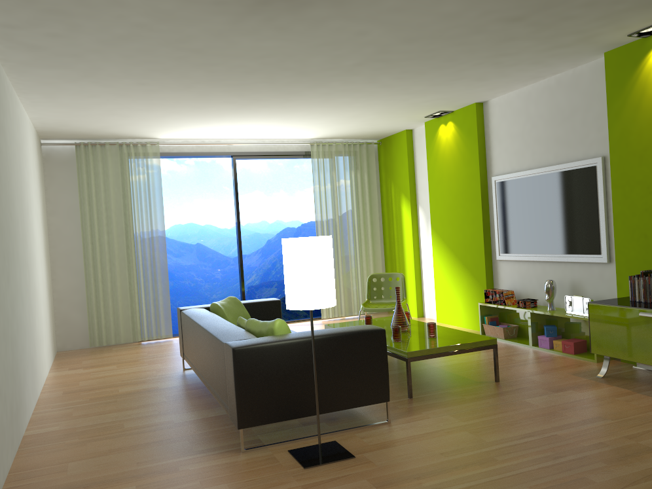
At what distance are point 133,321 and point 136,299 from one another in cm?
29

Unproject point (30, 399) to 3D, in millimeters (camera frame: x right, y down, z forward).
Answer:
(-2288, 1201, 4494)

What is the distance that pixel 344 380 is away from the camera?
362 cm

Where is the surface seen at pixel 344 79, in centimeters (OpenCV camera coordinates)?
(17, -149, 524)

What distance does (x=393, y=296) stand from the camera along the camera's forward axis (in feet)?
22.1

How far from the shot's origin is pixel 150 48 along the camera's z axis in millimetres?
4081

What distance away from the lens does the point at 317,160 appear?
8.39 meters

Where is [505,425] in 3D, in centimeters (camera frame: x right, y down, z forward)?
(111, 112, 358)

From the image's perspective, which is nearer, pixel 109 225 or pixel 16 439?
pixel 16 439

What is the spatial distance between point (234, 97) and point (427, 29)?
7.37 feet

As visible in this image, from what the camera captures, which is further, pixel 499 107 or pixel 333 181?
pixel 333 181

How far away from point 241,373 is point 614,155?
361 centimetres

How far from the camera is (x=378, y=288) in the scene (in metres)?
6.79

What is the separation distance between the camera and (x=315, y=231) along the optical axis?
1449cm

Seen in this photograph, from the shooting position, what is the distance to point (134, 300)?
746cm

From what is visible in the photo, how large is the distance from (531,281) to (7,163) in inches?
194

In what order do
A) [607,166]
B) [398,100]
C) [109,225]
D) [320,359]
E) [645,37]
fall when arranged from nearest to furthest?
[320,359] → [645,37] → [607,166] → [398,100] → [109,225]

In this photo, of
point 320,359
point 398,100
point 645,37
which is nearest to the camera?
point 320,359

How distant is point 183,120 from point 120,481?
4.39 m

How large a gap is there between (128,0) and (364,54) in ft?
6.23

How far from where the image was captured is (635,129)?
469cm

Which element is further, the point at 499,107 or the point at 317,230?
the point at 317,230

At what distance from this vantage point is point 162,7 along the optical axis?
3398 millimetres
